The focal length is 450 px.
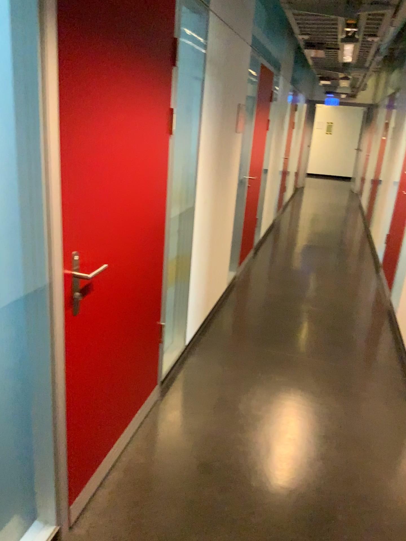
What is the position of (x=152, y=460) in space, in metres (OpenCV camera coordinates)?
(-0.24, 0.94, 2.16)

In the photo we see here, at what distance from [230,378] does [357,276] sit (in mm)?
2659

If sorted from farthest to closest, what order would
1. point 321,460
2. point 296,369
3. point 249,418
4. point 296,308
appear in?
point 296,308 > point 296,369 > point 249,418 > point 321,460

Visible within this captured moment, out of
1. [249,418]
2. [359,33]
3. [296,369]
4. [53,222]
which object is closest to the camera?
[53,222]

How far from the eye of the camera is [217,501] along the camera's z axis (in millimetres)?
1962

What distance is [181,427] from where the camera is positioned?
7.95 ft

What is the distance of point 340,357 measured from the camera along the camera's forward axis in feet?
10.8

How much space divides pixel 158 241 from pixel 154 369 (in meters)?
0.76

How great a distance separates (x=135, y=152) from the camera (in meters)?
1.83

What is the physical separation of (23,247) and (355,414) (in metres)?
2.13

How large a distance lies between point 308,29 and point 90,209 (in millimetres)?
3016

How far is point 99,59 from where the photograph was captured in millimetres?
1438

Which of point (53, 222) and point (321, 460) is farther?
point (321, 460)

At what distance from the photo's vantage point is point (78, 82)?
4.42ft

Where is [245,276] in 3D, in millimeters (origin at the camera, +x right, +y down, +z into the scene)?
(457, 130, 4770)

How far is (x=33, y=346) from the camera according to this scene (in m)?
1.47

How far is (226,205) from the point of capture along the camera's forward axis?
3564 millimetres

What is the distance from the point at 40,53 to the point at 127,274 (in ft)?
3.15

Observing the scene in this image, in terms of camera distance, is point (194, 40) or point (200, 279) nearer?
point (194, 40)

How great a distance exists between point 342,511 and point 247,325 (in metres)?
1.82

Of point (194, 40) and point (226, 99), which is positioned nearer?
point (194, 40)

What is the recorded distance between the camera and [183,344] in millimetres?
3160

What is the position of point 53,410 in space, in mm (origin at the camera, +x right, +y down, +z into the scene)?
(-517, 504, 1558)
